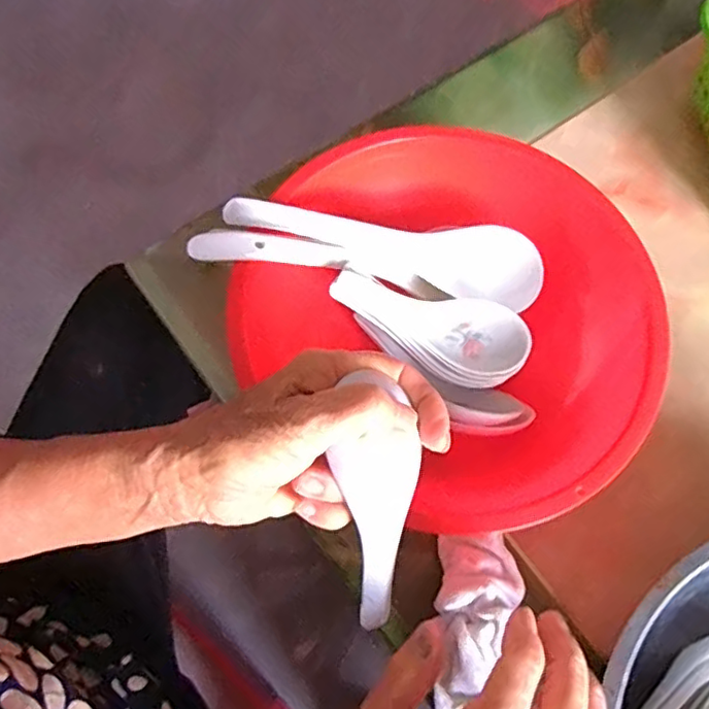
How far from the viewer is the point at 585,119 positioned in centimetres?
51.4

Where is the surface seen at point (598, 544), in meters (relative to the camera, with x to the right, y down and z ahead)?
(0.156, 0.122, 0.400)

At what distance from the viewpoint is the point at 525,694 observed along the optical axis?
0.809 ft

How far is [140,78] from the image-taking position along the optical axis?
4.194 feet

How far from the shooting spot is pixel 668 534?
406 mm

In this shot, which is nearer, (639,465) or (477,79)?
(639,465)

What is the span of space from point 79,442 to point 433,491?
0.18 meters

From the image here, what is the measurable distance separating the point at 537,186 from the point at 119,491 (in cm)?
31.2

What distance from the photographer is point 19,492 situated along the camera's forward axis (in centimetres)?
27.5

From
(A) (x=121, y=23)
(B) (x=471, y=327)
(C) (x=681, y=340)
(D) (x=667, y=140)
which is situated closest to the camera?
(B) (x=471, y=327)

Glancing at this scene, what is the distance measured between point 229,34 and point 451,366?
1.11m

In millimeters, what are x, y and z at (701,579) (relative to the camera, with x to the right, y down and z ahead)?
(197, 128, 355)

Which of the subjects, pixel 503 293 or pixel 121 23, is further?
pixel 121 23

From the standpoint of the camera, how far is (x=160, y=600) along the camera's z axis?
49.6 centimetres

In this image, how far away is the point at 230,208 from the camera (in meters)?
0.38

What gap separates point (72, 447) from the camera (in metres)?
0.28

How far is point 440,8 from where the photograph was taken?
4.257 feet

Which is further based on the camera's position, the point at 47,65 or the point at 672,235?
the point at 47,65

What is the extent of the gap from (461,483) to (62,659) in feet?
0.89

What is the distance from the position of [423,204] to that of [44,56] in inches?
45.19

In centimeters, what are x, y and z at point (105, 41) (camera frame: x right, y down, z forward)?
(-49.1, -61.7, 123.5)

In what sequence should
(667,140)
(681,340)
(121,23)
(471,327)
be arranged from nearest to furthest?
(471,327) < (681,340) < (667,140) < (121,23)

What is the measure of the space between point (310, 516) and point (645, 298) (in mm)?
241
